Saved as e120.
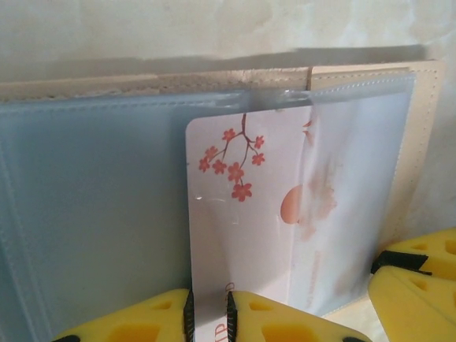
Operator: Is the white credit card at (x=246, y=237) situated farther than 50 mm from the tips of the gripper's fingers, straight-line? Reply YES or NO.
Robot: NO
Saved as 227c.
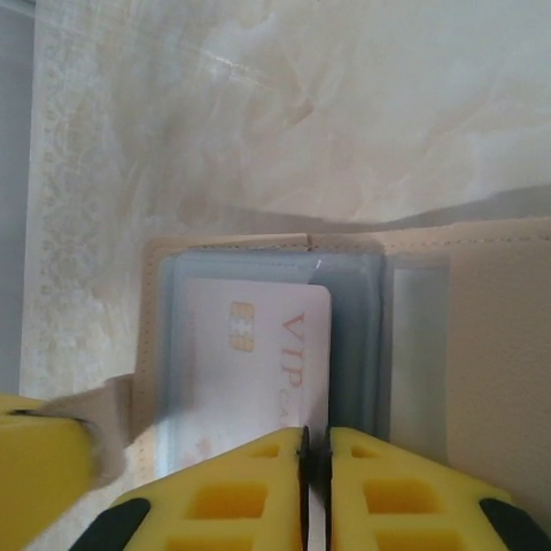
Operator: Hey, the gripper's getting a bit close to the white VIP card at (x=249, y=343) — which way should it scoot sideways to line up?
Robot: left
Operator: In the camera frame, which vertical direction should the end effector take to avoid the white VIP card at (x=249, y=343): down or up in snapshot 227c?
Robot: down
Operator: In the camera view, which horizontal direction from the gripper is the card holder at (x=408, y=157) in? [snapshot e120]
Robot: right
